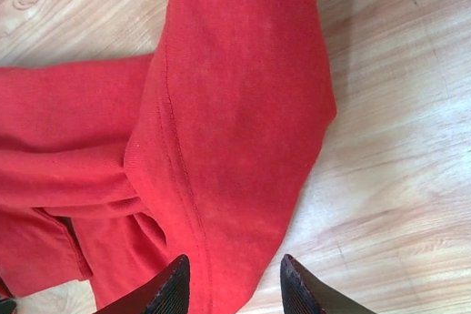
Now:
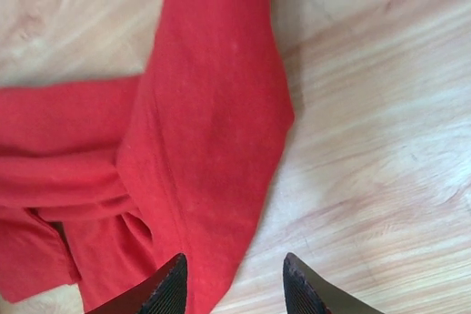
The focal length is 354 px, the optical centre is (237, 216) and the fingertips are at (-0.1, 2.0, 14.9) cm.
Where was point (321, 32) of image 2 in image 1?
[377, 3]
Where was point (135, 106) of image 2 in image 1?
[144, 97]
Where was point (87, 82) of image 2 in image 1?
[90, 63]
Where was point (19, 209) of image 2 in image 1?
[21, 207]
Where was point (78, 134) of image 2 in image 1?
[81, 125]
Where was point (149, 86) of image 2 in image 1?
[161, 75]
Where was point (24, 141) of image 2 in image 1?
[21, 132]
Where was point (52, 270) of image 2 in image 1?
[60, 266]
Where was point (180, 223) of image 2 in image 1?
[198, 230]
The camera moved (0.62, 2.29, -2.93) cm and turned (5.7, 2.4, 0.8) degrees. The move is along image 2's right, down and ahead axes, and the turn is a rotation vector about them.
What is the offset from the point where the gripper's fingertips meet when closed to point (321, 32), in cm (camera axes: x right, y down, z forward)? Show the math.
Same point in image 1: (377, 3)
Lens distortion: small
Corrected for the turn = (377, 3) rotated by (-5.7, -2.4, -0.8) degrees = (351, 49)
Shift in x = 351 - 321 = 30 px
Pixels from centre = 351 - 237 = 114 px
Depth = (focal length × move right - pixels from centre × move ahead) / shift = (354 × 0.62 - 114 × (-2.93)) / 30 = (219.48 - (-334.02)) / 30 = 553.5 / 30 = 18.4 cm
Right of the camera = (x - centre x) × depth / focal length = (321 - 237) × 18.4 / 354 = 4.4 cm
Down from the camera = (y - centre y) × depth / focal length = (32 - 216) × 18.4 / 354 = -9.6 cm
Offset = (right, down, depth) - fingertips = (4.4, -9.6, 18.4) - (-0.1, 2.0, 14.9) = (4.5, -11.6, 3.5) cm
Between the fingers? no
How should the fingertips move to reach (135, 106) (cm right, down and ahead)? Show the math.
Same point in image 1: (144, 97)
Lens distortion: small
Corrected for the turn = (144, 97) rotated by (-5.7, -2.4, -0.8) degrees = (129, 135)
Shift in y = 135 - 106 = 29 px
Pixels from centre = 135 - 216 = -81 px
Depth = (focal length × move down - pixels from centre × move ahead) / shift = (354 × 2.29 - (-81) × (-2.93)) / 29 = (810.66 - 237.33) / 29 = 573.33 / 29 = 19.8 cm
Right of the camera ≈ -5.8 cm
Down from the camera ≈ -6.3 cm
Offset = (right, down, depth) - fingertips = (-5.8, -6.3, 19.8) - (-0.1, 2.0, 14.9) = (-5.7, -8.3, 4.9) cm
Between the fingers? no
